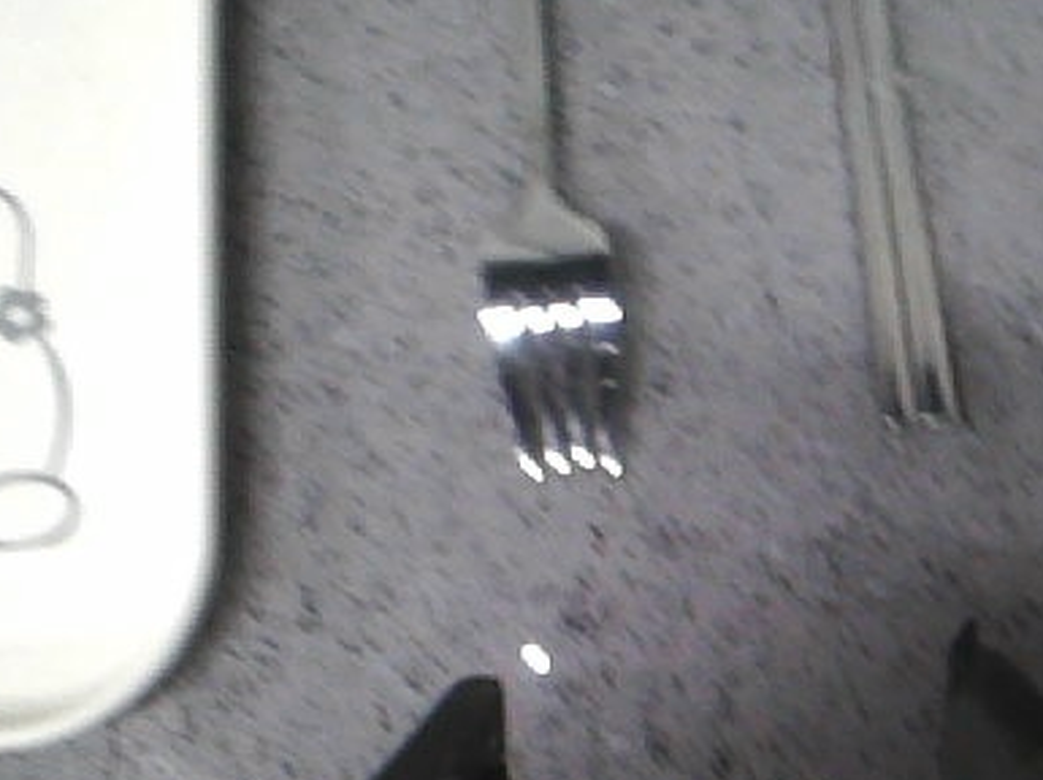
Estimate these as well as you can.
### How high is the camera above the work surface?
It's 0.246 m up.

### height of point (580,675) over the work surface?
Its height is 0.000 m.

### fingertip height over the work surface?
The tips are 0.125 m up.

